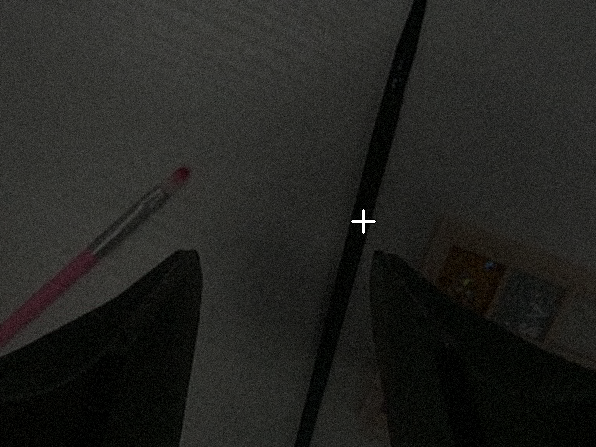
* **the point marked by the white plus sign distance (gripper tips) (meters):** 0.04
